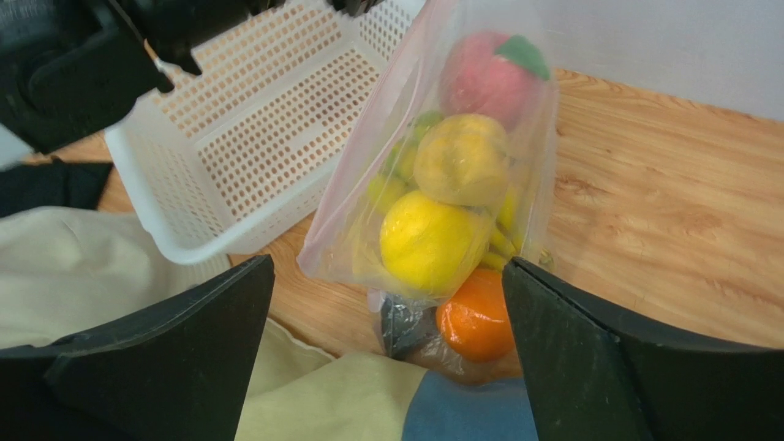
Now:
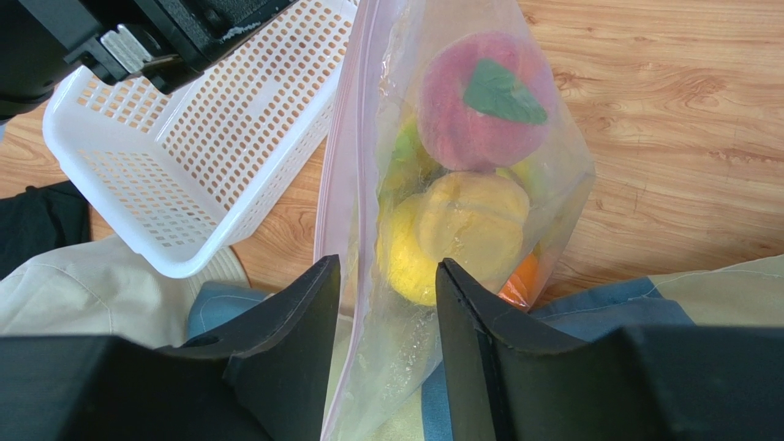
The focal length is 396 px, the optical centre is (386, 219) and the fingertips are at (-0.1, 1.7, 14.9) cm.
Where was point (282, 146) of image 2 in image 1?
[310, 177]
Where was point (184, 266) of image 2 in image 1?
[188, 252]
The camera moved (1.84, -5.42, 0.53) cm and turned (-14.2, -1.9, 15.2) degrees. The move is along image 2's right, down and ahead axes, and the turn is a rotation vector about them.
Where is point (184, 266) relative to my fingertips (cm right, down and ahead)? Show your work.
Same point in image 1: (188, 252)
Lens distortion: small
With the camera's turn undone = (188, 252) rotated by (14.2, 1.9, -15.2) degrees = (207, 203)
Parallax in y = 203 − 266 = -63 px
Pixels from centre = 203 − 219 = -16 px
Depth = (focal length × move down − pixels from centre × move ahead) / parallax = (396 × (-5.42) − (-16) × 0.53) / (-63) = (-2146.32 − (-8.48)) / (-63) = -2137.84 / (-63) = 33.9 cm
Right of the camera ≈ -17.4 cm
Down from the camera ≈ 4.1 cm
Offset = (right, down, depth) − fingertips = (-17.4, 4.1, 33.9) − (-0.1, 1.7, 14.9) = (-17.3, 2.4, 19.0) cm
Between the fingers? no
